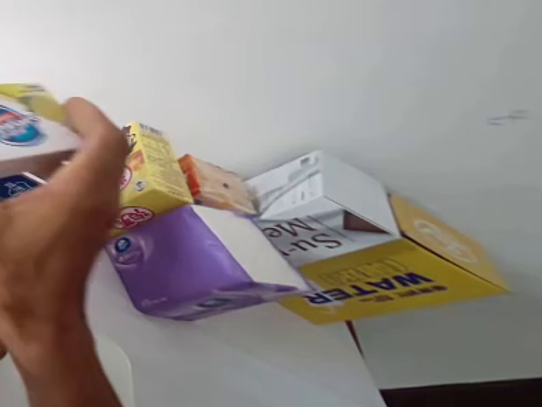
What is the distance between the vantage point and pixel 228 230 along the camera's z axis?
53.8 cm

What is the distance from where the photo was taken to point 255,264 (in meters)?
0.52

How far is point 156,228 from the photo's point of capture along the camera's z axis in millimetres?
552

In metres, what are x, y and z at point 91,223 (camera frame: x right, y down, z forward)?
(-0.054, 0.018, 0.226)

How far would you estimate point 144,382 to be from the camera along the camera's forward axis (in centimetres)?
46.4

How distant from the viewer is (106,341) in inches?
17.39

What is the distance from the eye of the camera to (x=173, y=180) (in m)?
0.56

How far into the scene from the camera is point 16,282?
20.1 cm

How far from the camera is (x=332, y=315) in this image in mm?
774

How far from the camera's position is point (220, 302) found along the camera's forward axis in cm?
55.2

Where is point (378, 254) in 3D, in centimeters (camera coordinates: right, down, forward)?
(9.5, 6.5, 69.1)

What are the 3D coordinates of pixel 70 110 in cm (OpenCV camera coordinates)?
(-7.0, -6.0, 25.9)
